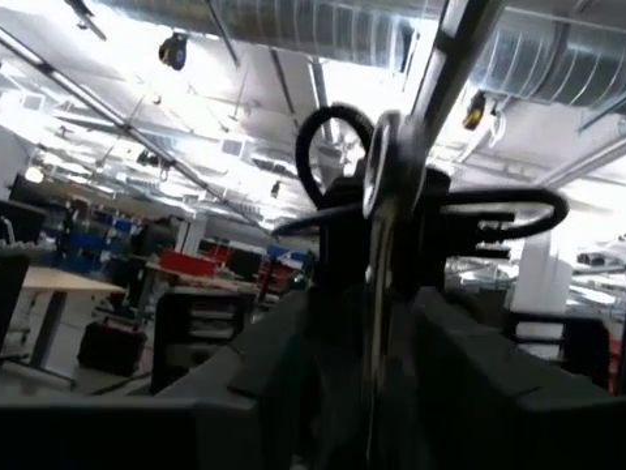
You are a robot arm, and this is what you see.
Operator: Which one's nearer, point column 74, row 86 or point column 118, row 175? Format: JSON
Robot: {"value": "point column 74, row 86"}
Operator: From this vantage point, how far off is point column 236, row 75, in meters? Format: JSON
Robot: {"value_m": 3.71}
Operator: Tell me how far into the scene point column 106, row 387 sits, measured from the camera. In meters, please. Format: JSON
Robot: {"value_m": 3.51}
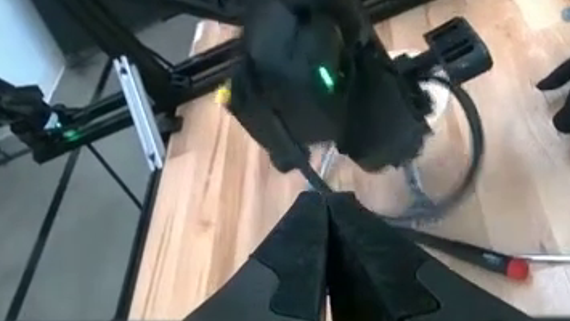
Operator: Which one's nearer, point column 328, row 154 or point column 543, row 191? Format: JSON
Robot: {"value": "point column 543, row 191"}
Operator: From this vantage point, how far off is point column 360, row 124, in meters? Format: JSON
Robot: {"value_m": 0.33}
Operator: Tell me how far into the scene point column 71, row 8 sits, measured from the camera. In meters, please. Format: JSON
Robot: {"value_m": 0.60}
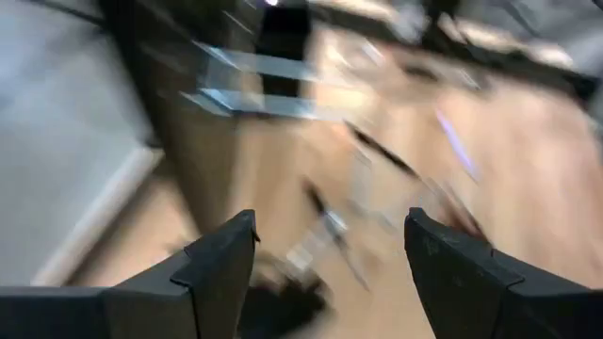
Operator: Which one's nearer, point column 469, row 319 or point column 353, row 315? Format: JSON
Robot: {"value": "point column 469, row 319"}
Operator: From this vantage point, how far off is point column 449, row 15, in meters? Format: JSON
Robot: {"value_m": 0.63}
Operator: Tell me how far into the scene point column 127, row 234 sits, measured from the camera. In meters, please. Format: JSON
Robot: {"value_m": 0.40}
